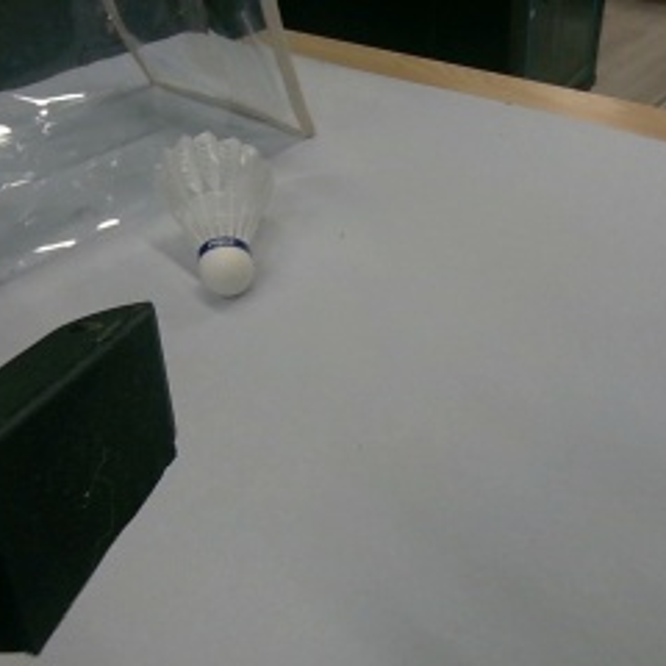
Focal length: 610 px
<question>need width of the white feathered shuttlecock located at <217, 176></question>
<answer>Approximately 43 mm.</answer>
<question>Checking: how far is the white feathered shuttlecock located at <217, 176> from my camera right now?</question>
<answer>Approximately 306 mm.</answer>
